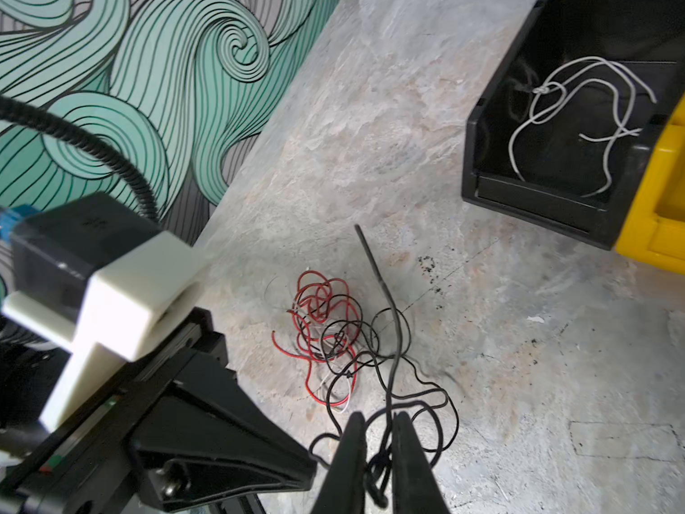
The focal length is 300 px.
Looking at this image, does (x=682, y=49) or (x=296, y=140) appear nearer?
(x=682, y=49)

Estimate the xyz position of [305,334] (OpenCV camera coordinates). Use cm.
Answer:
(-4.1, 8.6, 36.8)

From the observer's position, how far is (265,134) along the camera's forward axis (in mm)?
616

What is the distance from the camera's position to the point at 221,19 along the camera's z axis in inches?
22.87

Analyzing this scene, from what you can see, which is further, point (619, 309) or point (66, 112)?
point (66, 112)

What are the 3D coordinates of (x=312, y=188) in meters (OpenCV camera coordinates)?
(-0.041, -0.096, 0.460)

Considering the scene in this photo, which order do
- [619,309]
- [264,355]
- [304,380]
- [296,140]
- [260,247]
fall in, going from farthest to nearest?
[296,140]
[260,247]
[264,355]
[304,380]
[619,309]

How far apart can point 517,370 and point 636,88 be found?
0.791 ft

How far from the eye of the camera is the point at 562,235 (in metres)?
0.23

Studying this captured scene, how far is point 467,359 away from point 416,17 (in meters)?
0.47

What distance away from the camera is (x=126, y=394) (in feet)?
0.48

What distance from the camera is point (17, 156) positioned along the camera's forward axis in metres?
0.50

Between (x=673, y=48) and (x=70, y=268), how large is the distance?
0.39 metres

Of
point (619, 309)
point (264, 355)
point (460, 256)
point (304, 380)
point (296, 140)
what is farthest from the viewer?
point (296, 140)

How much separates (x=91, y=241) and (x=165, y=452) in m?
0.09

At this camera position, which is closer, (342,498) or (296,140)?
(342,498)

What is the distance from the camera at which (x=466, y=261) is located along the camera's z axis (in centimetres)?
27.5

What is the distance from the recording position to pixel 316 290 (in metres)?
0.38

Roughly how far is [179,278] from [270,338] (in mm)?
308

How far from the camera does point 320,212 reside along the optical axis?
0.43 metres

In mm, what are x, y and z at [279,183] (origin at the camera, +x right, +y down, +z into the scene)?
(-101, -115, 521)

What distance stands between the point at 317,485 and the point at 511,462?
17.9 cm

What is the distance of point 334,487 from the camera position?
0.215ft
